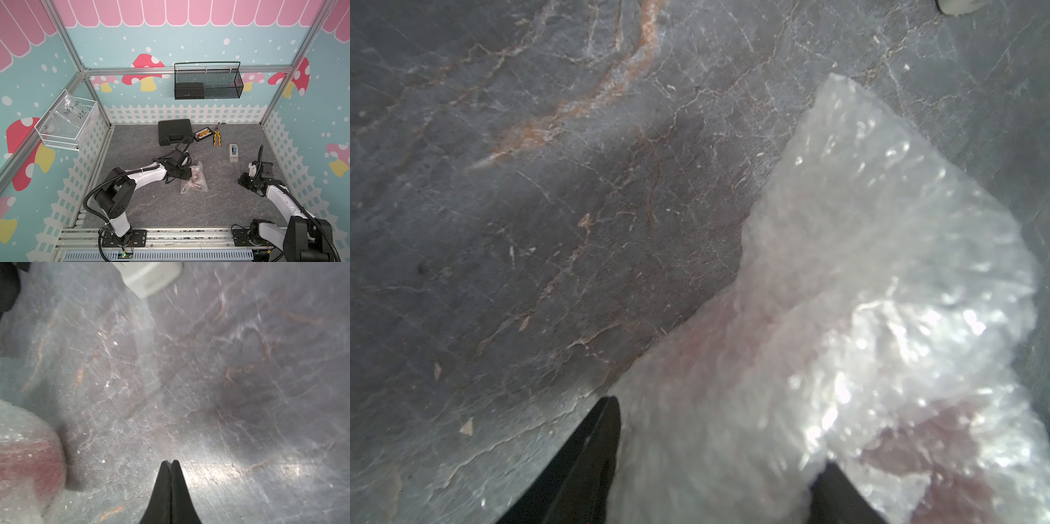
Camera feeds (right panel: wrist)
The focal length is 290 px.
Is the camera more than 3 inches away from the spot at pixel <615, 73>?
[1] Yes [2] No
1
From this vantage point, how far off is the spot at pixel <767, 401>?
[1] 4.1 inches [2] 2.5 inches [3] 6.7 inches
2
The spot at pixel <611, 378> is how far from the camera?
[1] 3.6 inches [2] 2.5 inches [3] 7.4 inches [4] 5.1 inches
4
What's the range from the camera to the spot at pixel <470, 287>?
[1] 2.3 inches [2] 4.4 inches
2
